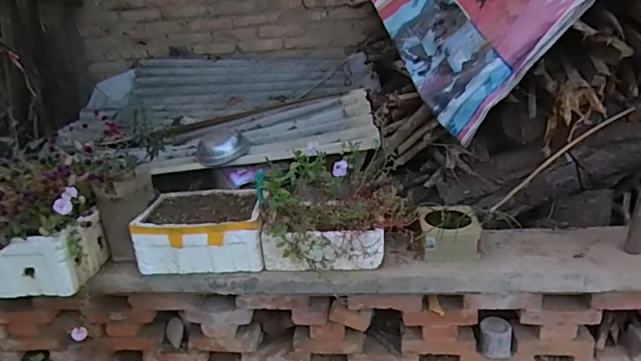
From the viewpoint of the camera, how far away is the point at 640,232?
1.373m

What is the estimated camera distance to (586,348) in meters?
1.568

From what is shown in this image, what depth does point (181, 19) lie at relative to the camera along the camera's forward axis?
2563 millimetres

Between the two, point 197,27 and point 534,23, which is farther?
point 197,27

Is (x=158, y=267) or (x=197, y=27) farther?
(x=197, y=27)

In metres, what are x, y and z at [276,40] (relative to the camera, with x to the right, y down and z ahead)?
(-0.235, -0.758, 2.534)

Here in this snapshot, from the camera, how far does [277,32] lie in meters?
2.502

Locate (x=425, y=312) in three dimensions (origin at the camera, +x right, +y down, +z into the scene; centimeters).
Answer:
(35.1, 44.3, 157.3)

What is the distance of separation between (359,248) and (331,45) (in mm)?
1454

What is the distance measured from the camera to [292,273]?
1.458m

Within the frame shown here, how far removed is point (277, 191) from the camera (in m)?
1.458

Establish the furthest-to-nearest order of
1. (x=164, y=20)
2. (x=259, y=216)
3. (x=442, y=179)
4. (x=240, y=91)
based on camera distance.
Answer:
(x=164, y=20), (x=240, y=91), (x=442, y=179), (x=259, y=216)

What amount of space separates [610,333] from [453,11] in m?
1.248

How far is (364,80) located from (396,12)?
322 millimetres

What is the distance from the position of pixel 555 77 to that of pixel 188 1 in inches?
74.68

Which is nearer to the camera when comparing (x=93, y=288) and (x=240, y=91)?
(x=93, y=288)

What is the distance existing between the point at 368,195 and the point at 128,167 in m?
0.780

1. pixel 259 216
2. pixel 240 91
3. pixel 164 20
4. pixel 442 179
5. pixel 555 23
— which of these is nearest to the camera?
pixel 555 23

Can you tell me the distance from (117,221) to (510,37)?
1357mm

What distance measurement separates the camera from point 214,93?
2310 mm

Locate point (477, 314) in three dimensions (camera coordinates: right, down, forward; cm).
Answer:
(52.8, 44.9, 157.2)

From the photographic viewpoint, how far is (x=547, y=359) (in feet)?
5.260

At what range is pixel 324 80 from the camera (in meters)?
2.213
